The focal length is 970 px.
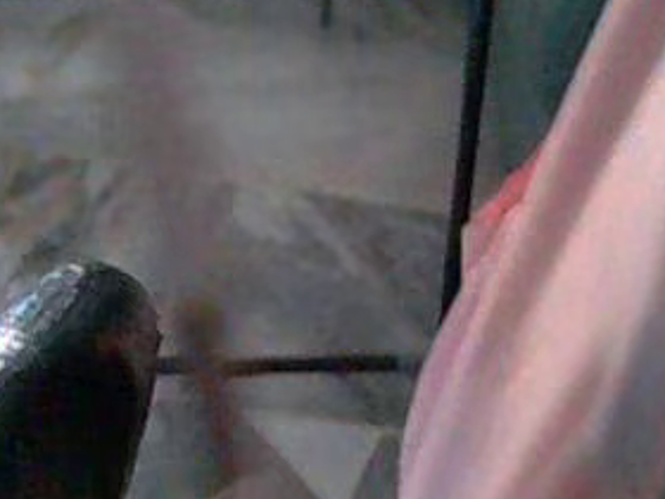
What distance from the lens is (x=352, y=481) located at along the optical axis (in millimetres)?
835

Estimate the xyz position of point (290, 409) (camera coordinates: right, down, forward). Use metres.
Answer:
(-0.037, 0.147, 0.878)

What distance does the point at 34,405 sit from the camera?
0.073m

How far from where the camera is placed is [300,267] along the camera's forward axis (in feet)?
3.261

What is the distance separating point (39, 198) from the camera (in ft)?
3.422

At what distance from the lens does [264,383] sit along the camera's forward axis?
897mm

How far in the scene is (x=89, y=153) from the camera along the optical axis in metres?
1.095

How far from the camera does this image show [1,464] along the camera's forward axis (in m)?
0.068

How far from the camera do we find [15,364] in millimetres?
76

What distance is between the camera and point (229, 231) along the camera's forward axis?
3.354ft
